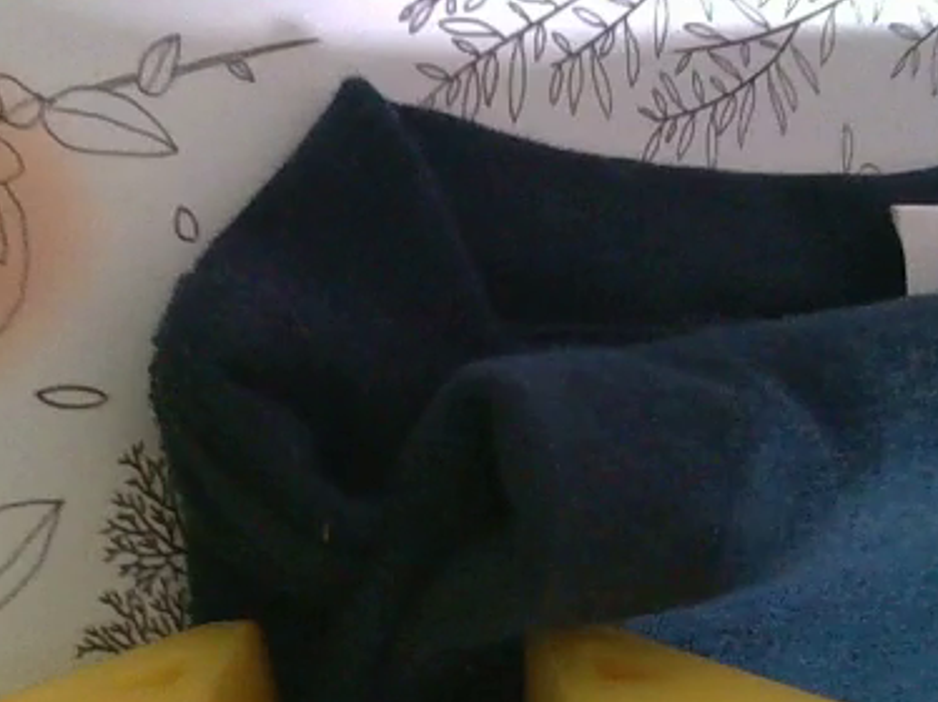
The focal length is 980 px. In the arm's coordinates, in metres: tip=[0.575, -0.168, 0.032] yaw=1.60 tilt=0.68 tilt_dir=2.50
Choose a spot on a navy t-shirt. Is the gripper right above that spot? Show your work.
Navy t-shirt: at (560, 429)
Going straight down, the gripper lands at: (386, 662)
Error right in the picture: about 0.007 m
Error up in the picture: about 0.023 m
Picture right, in the arm's axes = (cos(yaw), sin(yaw)) = (cos(1.60), sin(1.60)) = (-0.029, 1.000)
Picture up, in the arm's axes = (-sin(yaw), cos(yaw)) = (-1.000, -0.029)
Move = error right * picture right + error up * picture up = 0.007 * (-0.029, 1.000) + 0.023 * (-1.000, -0.029) = (-0.023, 0.006) m
Goal = tip + move = (0.575, -0.168) + (-0.023, 0.006) = (0.552, -0.162) m
Distance to move = sqrt((-0.023)^2 + 0.006^2) = 0.024 m
Lined up (within 0.02 m)? 0.024 >= 0.02, so no
